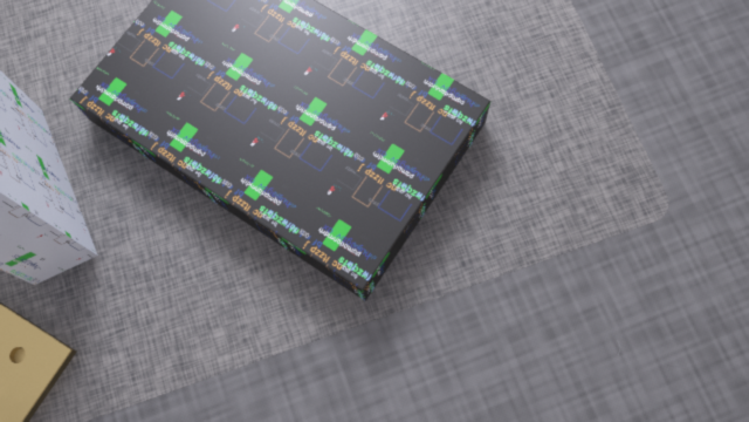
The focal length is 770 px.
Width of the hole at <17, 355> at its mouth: 10mm
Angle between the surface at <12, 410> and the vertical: 90 deg
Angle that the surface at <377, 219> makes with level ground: 0 deg
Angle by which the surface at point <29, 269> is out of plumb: 0 deg
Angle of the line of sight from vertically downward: 18 deg
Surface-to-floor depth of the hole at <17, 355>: 6mm
